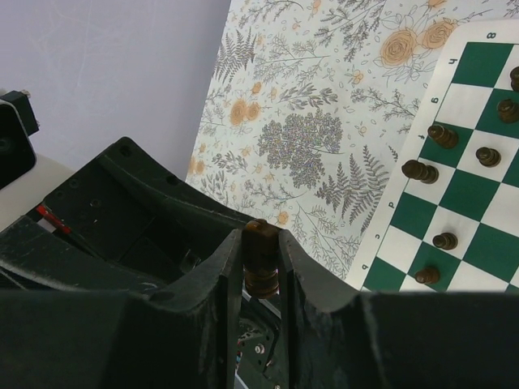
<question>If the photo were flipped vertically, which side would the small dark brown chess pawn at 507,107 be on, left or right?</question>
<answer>right</answer>
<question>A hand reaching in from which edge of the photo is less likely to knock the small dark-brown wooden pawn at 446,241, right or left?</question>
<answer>left</answer>
